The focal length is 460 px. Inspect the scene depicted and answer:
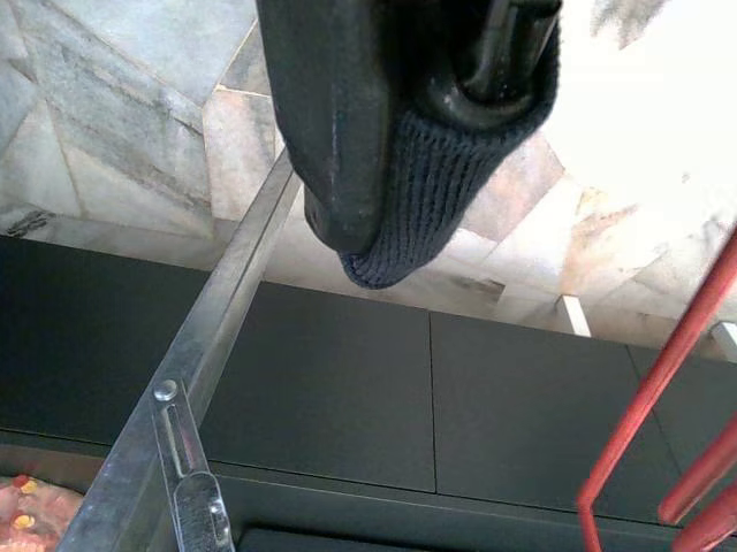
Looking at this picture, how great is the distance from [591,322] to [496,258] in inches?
12.29

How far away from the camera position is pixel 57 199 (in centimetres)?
90.9

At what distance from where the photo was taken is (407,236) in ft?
0.238

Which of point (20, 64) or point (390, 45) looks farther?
point (20, 64)

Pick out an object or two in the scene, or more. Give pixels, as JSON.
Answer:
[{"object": "red hanger", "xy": [656, 390]}]

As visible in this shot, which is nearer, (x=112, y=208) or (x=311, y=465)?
(x=311, y=465)

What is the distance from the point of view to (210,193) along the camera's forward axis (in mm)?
883

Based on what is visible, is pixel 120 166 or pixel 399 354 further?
pixel 120 166

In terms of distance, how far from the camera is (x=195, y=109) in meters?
0.774

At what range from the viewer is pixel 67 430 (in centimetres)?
51.5

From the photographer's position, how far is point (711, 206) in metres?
0.840

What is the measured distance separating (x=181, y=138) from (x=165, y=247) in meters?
0.265

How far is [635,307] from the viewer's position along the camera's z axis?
3.358ft

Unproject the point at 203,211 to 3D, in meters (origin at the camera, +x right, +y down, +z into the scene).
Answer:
(-0.325, -0.135, 0.910)

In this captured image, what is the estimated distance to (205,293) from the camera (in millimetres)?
199

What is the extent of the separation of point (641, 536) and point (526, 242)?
535mm

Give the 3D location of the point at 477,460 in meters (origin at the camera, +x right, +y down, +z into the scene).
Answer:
(0.139, 0.231, 0.582)

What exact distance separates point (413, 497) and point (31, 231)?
37.16 inches
